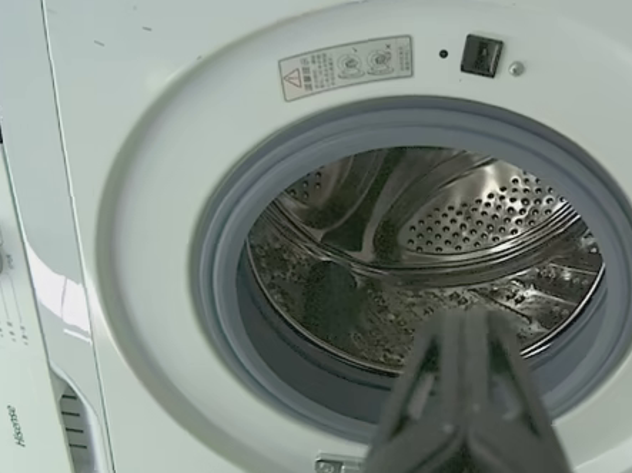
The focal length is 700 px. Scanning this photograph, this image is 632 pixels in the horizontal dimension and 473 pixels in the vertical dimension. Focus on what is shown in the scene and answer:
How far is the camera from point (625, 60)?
39.1cm

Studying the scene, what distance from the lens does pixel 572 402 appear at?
57.2 cm

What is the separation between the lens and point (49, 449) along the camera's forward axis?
68.2 cm

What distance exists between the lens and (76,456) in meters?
0.68

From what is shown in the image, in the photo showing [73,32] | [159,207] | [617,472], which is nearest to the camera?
[73,32]

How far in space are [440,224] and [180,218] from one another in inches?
19.00

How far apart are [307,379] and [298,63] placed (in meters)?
0.30

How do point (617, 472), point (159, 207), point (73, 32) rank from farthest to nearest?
1. point (617, 472)
2. point (159, 207)
3. point (73, 32)

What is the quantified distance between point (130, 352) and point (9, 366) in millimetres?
113

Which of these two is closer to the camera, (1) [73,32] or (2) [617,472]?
(1) [73,32]

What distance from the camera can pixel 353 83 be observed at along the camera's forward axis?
0.44 meters

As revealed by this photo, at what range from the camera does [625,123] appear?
16.52 inches

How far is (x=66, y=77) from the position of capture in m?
0.46

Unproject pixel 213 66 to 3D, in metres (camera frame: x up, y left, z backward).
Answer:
(0.099, 0.058, -0.438)

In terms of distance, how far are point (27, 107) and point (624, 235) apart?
394mm

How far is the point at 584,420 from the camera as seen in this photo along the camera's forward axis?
23.00 inches

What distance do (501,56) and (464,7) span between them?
0.117 ft

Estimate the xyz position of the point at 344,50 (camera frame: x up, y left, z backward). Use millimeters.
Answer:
(109, -17, -426)

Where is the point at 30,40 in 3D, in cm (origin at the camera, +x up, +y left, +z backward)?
(11.2, 16.1, -44.9)

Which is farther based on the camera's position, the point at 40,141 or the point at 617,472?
the point at 617,472

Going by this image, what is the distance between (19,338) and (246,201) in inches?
9.65

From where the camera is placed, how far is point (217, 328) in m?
0.58
